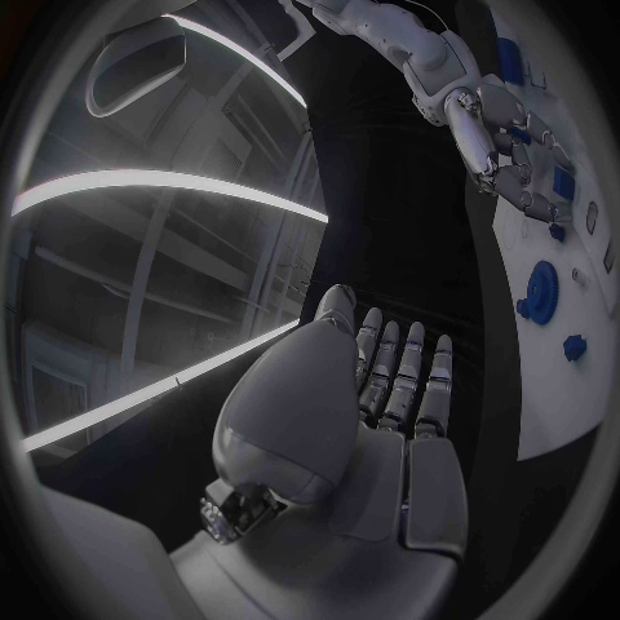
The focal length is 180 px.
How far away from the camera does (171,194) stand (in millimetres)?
1277

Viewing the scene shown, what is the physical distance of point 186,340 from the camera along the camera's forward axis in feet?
6.662

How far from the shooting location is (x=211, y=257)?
1987mm

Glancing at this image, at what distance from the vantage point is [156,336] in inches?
66.53

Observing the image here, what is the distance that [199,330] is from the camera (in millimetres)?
2144

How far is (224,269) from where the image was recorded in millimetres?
2165

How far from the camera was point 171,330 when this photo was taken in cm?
183.9

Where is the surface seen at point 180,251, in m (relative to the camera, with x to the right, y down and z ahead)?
(-1.537, -0.563, 1.649)

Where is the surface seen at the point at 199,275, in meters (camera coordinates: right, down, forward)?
(-1.451, -0.370, 1.960)

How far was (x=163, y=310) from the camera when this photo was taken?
1715 millimetres

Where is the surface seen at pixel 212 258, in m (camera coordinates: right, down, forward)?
(-1.288, -0.543, 2.002)

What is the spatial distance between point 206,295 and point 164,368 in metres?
1.009

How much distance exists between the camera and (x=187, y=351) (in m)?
2.064

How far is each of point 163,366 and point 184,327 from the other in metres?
0.528
